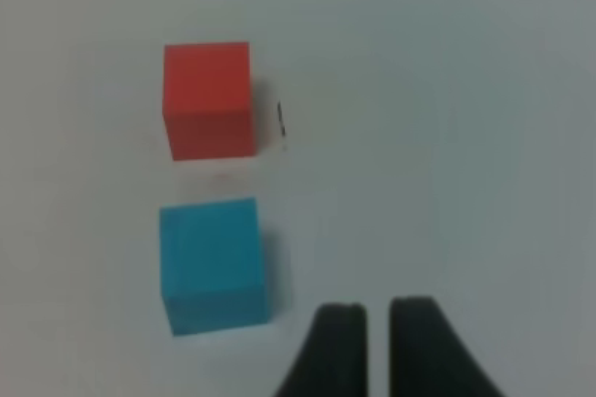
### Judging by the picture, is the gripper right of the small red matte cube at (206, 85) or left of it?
Right.

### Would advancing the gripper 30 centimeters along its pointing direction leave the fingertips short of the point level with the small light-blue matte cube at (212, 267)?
No.

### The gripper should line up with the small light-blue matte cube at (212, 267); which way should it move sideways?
Left.

